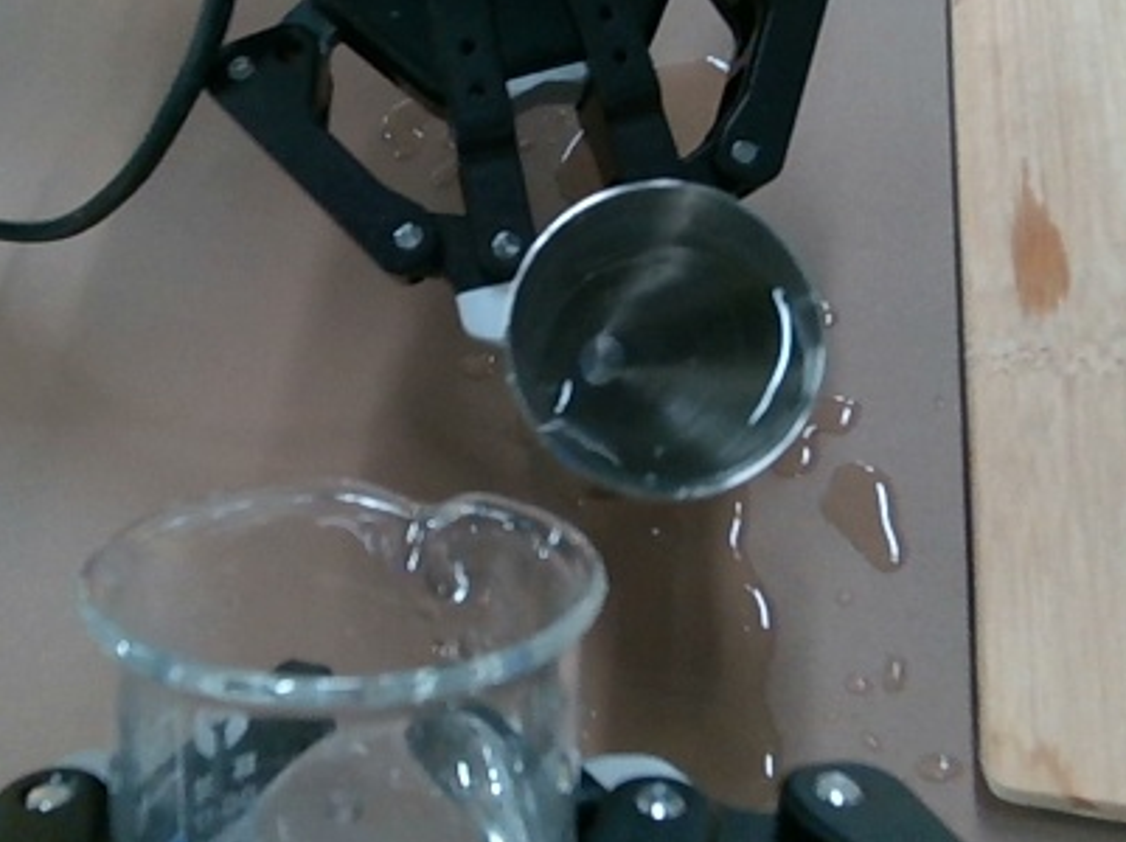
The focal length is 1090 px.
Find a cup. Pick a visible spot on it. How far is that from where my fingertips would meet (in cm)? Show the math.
Where the fingertips would meet: pixel (382, 703), depth ≈ 16.4 cm
Cup: pixel (343, 781), depth ≈ 9.8 cm
Forward = object depth − fingertip depth = 9.8 − 16.4 = -6.6 cm
Right of the fingertips ≈ 0.1 cm
Down from the fingertips ≈ -1.7 cm
Total distance = √(forward² + right² + down²) = √((-6.6)² + 0.1² + (-1.7)²) = 6.8 cm
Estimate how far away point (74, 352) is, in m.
0.412
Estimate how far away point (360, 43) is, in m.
0.213
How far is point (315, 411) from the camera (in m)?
0.347
